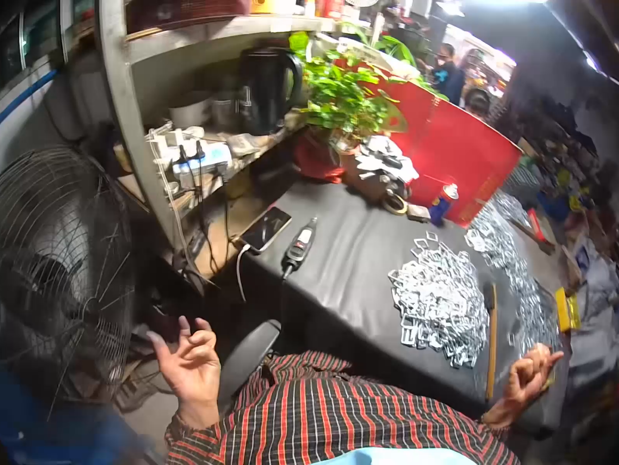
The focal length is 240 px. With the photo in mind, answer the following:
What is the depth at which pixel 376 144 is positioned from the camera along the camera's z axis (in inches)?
29.14

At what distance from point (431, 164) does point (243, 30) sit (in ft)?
2.20

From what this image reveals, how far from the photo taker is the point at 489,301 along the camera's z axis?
0.64 m

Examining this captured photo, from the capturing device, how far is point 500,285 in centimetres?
69.0

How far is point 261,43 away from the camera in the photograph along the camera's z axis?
67.7cm

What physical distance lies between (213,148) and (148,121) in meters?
0.35

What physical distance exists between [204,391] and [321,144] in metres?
0.74

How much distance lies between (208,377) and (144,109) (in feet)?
2.71

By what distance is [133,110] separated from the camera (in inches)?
9.65

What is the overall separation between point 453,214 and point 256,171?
88.5 centimetres

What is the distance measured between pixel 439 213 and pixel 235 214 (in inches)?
31.14

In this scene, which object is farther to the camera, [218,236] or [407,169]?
[218,236]

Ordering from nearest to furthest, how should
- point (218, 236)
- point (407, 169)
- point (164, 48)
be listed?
1. point (164, 48)
2. point (407, 169)
3. point (218, 236)

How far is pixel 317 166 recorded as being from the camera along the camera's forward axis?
32.62 inches

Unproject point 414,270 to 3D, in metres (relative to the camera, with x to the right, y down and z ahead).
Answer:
(0.313, 0.113, 0.657)

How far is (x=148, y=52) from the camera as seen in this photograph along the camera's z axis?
22.3 centimetres

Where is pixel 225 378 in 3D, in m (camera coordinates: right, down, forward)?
(-0.206, 0.360, 0.480)

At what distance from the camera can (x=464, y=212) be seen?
31.32 inches

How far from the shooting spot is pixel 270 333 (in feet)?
1.86

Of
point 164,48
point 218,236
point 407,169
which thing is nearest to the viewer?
point 164,48

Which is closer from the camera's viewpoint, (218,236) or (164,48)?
(164,48)

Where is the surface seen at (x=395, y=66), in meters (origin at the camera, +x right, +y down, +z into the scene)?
(0.268, -0.505, 0.565)
